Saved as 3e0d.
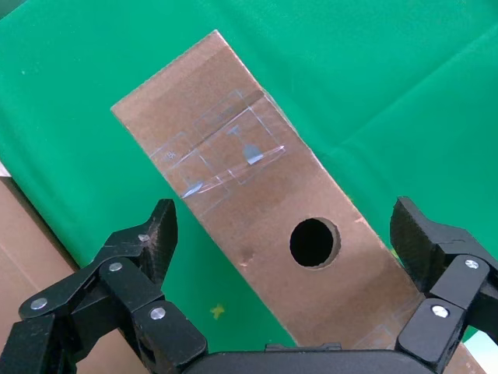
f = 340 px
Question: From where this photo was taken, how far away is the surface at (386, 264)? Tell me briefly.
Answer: Roughly 0.133 m.

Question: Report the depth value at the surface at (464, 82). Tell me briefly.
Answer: 0.379 m from the camera.

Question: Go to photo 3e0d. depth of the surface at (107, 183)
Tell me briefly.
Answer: Roughly 0.364 m.

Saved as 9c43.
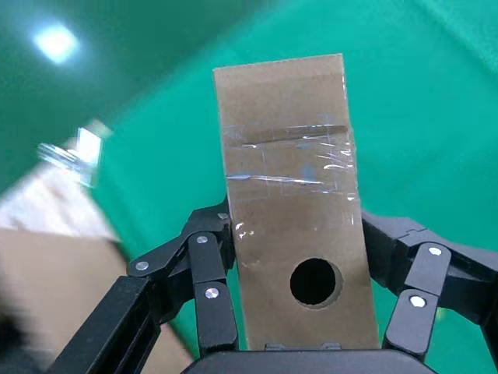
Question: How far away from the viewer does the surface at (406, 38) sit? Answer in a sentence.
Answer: I'd estimate 0.481 m.

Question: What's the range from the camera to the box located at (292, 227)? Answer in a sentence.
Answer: That's 0.131 m.

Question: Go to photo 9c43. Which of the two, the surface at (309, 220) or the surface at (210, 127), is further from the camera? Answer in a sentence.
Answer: The surface at (210, 127) is deeper.

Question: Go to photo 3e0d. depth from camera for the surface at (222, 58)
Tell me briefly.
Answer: Estimated at 0.137 m.

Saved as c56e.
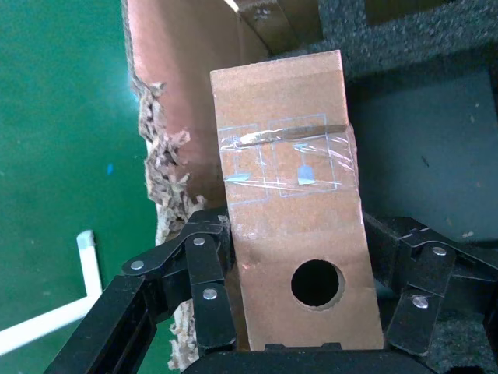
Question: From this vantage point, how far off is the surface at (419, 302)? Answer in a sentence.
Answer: The camera is 0.088 m from the surface at (419, 302).

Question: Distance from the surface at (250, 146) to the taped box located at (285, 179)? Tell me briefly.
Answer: About 0.020 m, straight-line.

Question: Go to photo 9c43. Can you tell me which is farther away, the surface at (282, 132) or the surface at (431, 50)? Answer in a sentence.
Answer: I'd go with the surface at (431, 50).

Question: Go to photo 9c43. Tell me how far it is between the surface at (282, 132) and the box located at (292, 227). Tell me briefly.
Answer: 0.037 m or so.

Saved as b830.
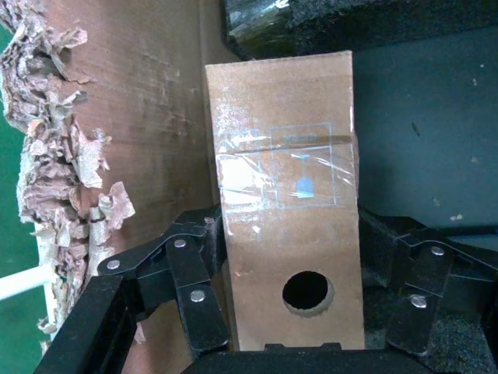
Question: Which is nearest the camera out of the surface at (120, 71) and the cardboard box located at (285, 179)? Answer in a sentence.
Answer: The closer one is the cardboard box located at (285, 179).

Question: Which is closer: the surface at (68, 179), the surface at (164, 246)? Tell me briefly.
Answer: the surface at (164, 246)

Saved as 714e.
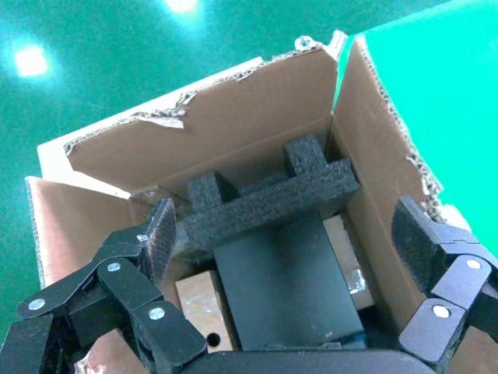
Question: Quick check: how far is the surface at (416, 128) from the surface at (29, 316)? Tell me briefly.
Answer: Just about 0.456 m.

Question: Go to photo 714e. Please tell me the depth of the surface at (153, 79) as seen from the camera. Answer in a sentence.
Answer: Its depth is about 0.500 m.

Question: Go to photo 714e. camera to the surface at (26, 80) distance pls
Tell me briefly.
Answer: Somewhere near 0.530 m.

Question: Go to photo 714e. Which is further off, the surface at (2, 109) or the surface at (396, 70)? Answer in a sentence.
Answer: The surface at (2, 109) is the farther one.

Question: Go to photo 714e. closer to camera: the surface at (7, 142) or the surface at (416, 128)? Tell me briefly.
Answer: The surface at (416, 128), it seems.

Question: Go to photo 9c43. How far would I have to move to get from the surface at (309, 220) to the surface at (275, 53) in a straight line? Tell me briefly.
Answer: approx 0.407 m

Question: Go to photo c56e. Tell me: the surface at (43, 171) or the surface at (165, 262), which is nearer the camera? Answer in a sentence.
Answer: The surface at (165, 262) is the nearer one.

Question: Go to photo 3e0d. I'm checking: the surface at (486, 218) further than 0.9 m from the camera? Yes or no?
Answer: no

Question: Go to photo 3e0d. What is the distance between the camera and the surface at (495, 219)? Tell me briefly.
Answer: Estimated at 0.387 m.

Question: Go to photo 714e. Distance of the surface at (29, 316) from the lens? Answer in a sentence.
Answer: I'd estimate 0.089 m.

